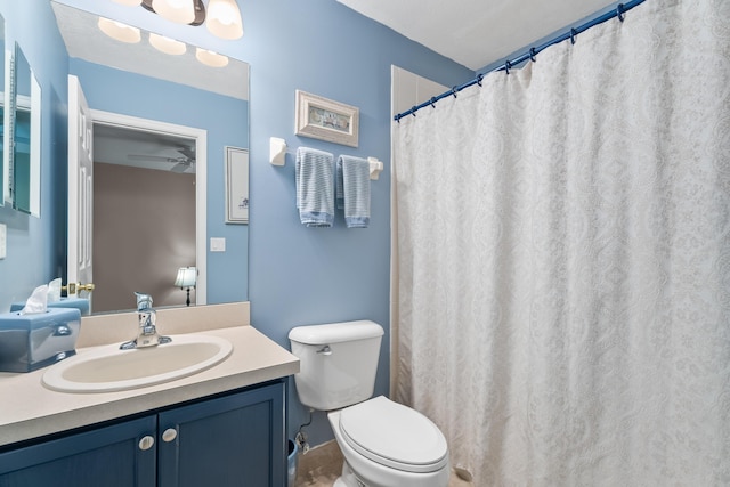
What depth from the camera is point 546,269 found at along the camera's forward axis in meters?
1.16

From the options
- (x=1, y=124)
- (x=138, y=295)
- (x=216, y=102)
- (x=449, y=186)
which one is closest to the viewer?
(x=1, y=124)

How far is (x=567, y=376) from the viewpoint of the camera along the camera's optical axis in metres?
1.12

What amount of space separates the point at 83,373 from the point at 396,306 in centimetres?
140

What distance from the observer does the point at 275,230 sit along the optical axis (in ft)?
4.87

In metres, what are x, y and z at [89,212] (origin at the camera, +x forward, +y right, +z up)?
(1.12, -0.97, 0.11)

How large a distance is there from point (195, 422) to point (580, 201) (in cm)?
137

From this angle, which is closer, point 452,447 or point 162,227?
point 162,227

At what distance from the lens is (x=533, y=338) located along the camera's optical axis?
1.21 m

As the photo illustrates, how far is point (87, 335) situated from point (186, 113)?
900 mm

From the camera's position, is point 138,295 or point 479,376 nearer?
point 138,295

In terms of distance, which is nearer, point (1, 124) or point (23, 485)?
point (23, 485)

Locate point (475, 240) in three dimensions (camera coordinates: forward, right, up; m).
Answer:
(1.45, 0.50, 0.02)

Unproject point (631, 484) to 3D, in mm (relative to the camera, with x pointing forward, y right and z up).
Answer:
(998, 838, -758)

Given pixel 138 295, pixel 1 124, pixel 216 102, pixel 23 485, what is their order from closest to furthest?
pixel 23 485 < pixel 1 124 < pixel 138 295 < pixel 216 102

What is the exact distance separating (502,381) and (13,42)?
1983mm

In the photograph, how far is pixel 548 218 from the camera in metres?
1.17

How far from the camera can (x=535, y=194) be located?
122cm

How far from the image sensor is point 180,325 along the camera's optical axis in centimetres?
125

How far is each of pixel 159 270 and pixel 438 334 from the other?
1315mm

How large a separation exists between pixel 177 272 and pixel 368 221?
92 cm

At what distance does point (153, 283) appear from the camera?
122cm

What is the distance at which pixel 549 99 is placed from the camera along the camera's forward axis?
1165mm
